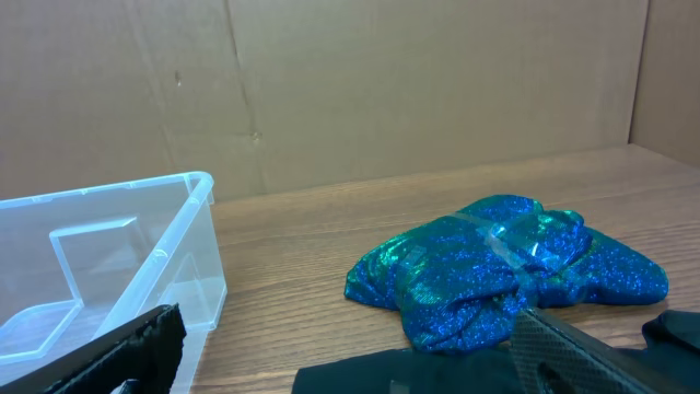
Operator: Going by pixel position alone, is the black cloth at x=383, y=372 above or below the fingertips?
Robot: below
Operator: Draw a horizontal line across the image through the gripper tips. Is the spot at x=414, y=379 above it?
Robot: no
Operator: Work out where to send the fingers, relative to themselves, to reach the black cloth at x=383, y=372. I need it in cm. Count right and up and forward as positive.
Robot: (2.7, -15.9, 11.4)
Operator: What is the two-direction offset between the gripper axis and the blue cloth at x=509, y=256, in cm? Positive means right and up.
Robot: (14.3, -10.9)
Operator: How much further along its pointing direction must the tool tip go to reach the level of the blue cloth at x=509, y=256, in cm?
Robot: 19.4
